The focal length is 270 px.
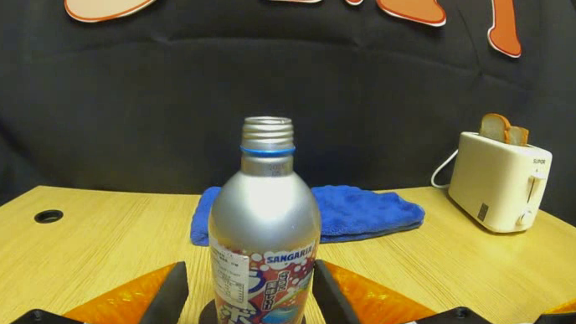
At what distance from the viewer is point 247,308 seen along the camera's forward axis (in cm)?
11.4

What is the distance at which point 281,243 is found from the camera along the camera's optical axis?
10.3 centimetres

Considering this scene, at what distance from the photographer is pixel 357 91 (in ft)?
1.227

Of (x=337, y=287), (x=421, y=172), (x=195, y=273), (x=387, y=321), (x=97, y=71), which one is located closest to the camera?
(x=387, y=321)

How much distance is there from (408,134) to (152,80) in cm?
40.9

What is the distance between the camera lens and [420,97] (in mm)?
392

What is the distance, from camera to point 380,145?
41.5 centimetres

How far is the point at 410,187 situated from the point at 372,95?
8.24 inches

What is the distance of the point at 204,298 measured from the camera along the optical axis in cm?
19.0

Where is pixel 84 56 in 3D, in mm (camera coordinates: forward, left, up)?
(292, 305, 187)

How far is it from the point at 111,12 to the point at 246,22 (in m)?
0.210

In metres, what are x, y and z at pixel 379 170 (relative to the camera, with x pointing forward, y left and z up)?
(0.434, -0.156, -0.016)

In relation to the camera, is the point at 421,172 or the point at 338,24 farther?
the point at 421,172

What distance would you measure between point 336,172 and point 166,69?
310mm

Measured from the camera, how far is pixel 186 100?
1.140ft

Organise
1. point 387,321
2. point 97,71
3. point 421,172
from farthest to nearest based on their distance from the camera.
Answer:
point 421,172 > point 97,71 > point 387,321

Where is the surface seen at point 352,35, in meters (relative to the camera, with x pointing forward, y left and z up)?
(0.338, -0.100, 0.202)

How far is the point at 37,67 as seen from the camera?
0.276 metres

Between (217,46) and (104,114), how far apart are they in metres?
0.210

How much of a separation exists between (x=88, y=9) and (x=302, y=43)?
34.5cm

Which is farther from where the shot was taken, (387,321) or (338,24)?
(338,24)

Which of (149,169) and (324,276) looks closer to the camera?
(324,276)

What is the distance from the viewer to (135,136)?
35.5 centimetres
